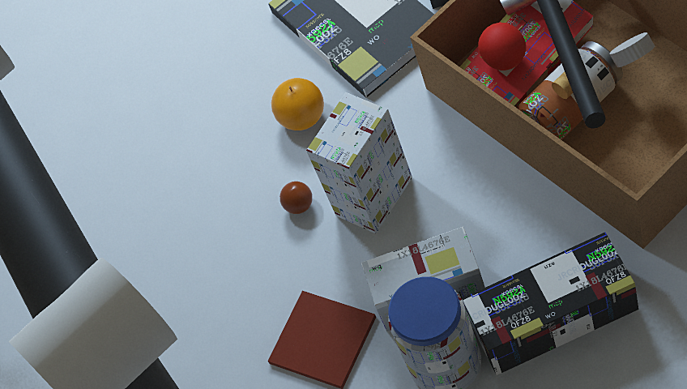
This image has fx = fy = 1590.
| distance camera to the surface at (601, 23) | 7.0ft |
| range to the box located at (422, 262) | 6.3ft |
| the tile located at (322, 339) depth from viewpoint | 6.5ft |
| lens-to-book located at (356, 35) distance | 7.2ft |
| the cap located at (632, 49) depth value | 6.5ft |
| the surface at (1, 272) depth (from camera) | 7.0ft |
